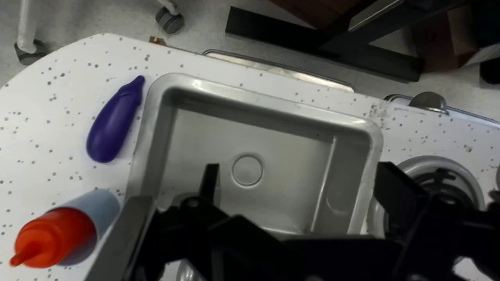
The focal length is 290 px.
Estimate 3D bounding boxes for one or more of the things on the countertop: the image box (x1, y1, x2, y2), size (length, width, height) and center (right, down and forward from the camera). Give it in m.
purple toy eggplant: [86, 76, 145, 163], [0.084, 0.029, 0.023], [-0.122, -0.022, 0.265] m

